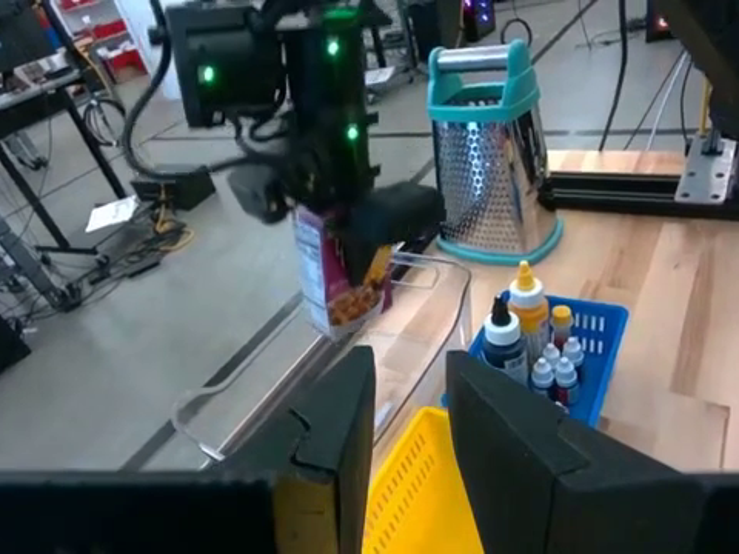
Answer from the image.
Measured from the camera, is the spot at pixel (353,402) farther than the purple cereal carton located at (333,277)?
Answer: No.
I'd like the distance from the camera to the spot at pixel (39,230).
Answer: 3236 millimeters.
Is the spot at pixel (485,188) farther from the camera than the spot at pixel (394,503)?
Answer: Yes.
How far is the spot at pixel (367,250) from where the picture was taken?
Answer: 405 millimeters.
Between the purple cereal carton located at (333,277) and the spot at pixel (353,402), what's the distance?
Answer: 337 millimeters.
Along the viewing direction, how far away is the spot at pixel (619,156)?
Answer: 739 millimeters.
Please tell me the depth of the spot at pixel (130,382) as seen from the camera.
Answer: 1983 millimeters.
